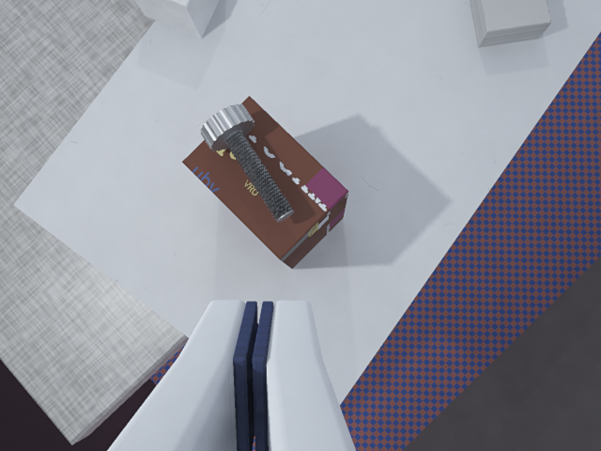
camera to the block at column 509, row 21 distance pls
Options: 74.3 cm | 35.5 cm | 325.8 cm | 155.5 cm
Answer:
35.5 cm
how far the surface at column 577, row 383 from the surface at column 366, row 107
Options: 54.1 cm | 87.2 cm | 140.5 cm | 33.5 cm
Answer:
54.1 cm
How far apart, point to point, are the bolt at column 232, row 136 and the box at column 290, row 177?
Options: 3.4 cm | 6.3 cm | 11.6 cm | 21.4 cm
Answer:
3.4 cm
For the log: distance between the block at column 509, row 21 and the surface at column 393, row 324?
Options: 20.2 cm | 57.9 cm | 34.2 cm
Answer:
20.2 cm
Estimate how far the surface at column 13, row 63 lies from the surface at column 500, row 211 in the physical scene.
Options: 405.3 cm | 191.7 cm | 90.7 cm
Answer:
90.7 cm
